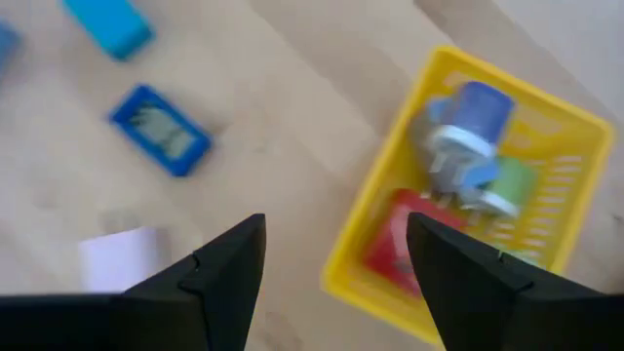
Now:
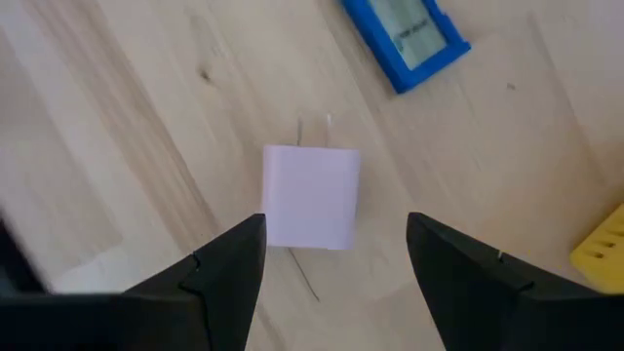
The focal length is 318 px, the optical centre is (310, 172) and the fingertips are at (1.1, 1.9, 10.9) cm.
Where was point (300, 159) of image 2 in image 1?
[103, 244]
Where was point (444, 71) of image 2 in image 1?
[206, 154]
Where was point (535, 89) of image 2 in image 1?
[279, 146]
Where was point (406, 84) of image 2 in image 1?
[179, 170]
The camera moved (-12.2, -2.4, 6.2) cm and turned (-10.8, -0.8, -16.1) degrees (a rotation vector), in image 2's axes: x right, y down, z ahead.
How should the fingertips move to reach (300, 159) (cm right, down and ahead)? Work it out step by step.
Match in image 1: (103, 244)
Lens distortion: small
Corrected for the turn = (103, 244) rotated by (10.8, 0.8, 16.1) degrees = (107, 125)
Disparity in x = 107 - 300 = -193 px
Pixels from centre = 107 - 310 = -203 px
Depth = (focal length * move right - pixels from centre * move ahead) / disparity = (318 * (-12.2) - (-203) * 6.2) / (-193) = (-3879.6 - (-1258.6)) / (-193) = -2621 / (-193) = 13.6 cm
Right of the camera = (x - centre x) * depth / focal length = (300 - 310) * 13.6 / 318 = -0.4 cm
Down from the camera = (y - centre y) * depth / focal length = (159 - 172) * 13.6 / 318 = -0.6 cm
From the fingertips = (right, down, depth) - fingertips = (-0.4, -0.6, 13.6) - (1.1, 1.9, 10.9) = (-1.5, -2.5, 2.7) cm
Between the fingers? no
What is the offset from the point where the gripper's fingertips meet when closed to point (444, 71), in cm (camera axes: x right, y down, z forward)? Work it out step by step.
Match in image 1: (206, 154)
Lens distortion: small
Corrected for the turn = (206, 154) rotated by (10.8, 0.8, 16.1) degrees = (225, 65)
Disparity in x = 225 - 444 = -219 px
Pixels from centre = 225 - 310 = -85 px
Depth = (focal length * move right - pixels from centre * move ahead) / disparity = (318 * (-12.2) - (-85) * 6.2) / (-219) = (-3879.6 - (-527)) / (-219) = -3352.6 / (-219) = 15.3 cm
Right of the camera = (x - centre x) * depth / focal length = (444 - 310) * 15.3 / 318 = 6.4 cm
Down from the camera = (y - centre y) * depth / focal length = (71 - 172) * 15.3 / 318 = -4.9 cm
From the fingertips = (right, down, depth) - fingertips = (6.4, -4.9, 15.3) - (1.1, 1.9, 10.9) = (5.3, -6.8, 4.4) cm
Between the fingers? no
